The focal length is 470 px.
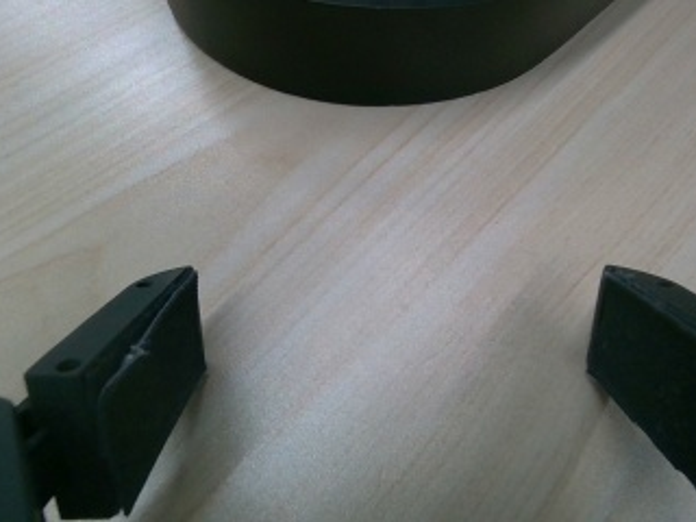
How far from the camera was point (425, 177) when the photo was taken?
0.162m

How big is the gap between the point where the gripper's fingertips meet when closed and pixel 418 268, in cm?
3.5

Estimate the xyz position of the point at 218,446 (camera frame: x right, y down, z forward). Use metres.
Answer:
(-0.033, 0.048, 0.122)

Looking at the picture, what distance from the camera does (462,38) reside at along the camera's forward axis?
0.504 ft

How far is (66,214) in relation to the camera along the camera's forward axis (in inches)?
6.11

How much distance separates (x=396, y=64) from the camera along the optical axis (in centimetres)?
16.0

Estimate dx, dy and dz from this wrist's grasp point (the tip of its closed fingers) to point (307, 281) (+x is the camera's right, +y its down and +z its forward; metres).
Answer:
(-0.022, -0.001, 0.030)

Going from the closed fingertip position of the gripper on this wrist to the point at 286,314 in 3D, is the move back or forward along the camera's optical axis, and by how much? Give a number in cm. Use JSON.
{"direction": "forward", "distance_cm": 2.6}

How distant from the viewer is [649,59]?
0.188 m

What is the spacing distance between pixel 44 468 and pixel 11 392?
83 millimetres

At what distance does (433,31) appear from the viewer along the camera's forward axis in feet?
0.490

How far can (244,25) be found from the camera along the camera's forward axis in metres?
0.160

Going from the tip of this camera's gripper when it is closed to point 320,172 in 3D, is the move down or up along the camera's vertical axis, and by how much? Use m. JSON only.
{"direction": "up", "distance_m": 0.038}

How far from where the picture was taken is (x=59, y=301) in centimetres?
14.1

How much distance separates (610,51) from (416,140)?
95 mm

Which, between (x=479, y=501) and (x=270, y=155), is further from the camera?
(x=270, y=155)

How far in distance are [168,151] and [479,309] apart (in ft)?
0.390

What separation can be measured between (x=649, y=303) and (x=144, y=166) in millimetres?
154

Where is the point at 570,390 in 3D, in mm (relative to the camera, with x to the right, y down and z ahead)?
(61, 35, 128)

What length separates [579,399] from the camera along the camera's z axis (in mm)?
127

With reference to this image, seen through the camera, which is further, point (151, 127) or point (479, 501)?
point (151, 127)

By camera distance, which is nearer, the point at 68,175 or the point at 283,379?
the point at 283,379

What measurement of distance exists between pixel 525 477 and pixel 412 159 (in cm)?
10.4

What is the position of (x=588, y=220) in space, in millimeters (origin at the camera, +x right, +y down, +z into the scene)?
(79, -13, 154)

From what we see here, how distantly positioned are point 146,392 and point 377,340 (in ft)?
0.234
